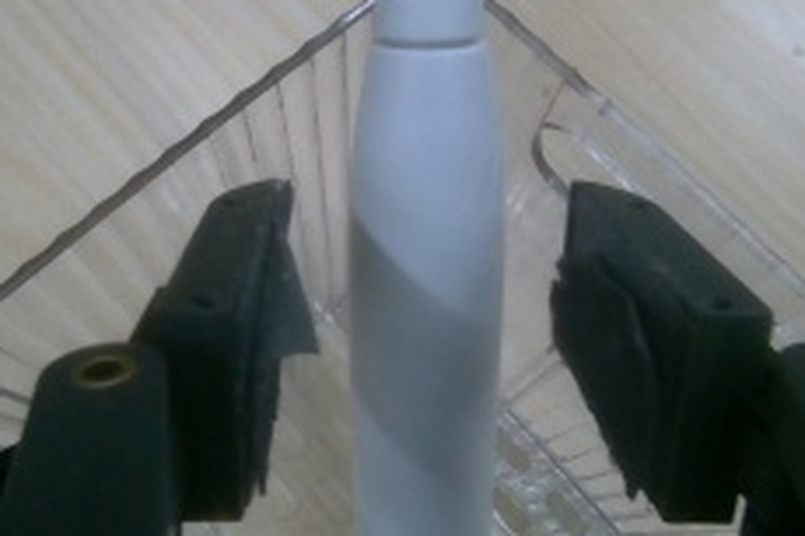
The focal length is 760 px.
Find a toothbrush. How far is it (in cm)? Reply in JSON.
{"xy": [425, 145], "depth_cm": 8.8}
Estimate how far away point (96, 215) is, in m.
0.214
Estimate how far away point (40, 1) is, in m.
0.243
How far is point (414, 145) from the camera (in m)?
0.088
